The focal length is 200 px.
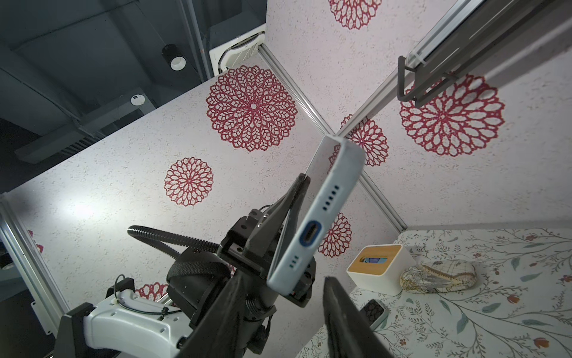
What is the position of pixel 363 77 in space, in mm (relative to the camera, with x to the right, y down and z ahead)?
(233, -268, 591)

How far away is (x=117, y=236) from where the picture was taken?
25.65 inches

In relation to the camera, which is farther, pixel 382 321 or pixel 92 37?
pixel 92 37

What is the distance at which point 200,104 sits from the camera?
814 mm

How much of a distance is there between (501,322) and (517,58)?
412mm

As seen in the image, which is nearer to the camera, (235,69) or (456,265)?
(456,265)

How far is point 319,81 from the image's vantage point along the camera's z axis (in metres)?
0.750

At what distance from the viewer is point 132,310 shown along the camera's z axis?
1.013ft

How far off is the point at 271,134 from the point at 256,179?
192 mm

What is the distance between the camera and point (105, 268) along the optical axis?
24.59 inches

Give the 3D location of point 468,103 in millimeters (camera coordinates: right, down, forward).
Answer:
(395, -141, 429)

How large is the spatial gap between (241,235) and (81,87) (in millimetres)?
3228

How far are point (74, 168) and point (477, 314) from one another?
1.134 metres

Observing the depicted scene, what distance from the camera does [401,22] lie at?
17.38 inches

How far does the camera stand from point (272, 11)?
29.61 inches

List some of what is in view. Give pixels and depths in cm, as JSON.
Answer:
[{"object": "phone case", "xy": [328, 198], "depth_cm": 8.0}]

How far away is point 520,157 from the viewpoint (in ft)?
1.333

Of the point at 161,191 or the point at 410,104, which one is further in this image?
the point at 161,191
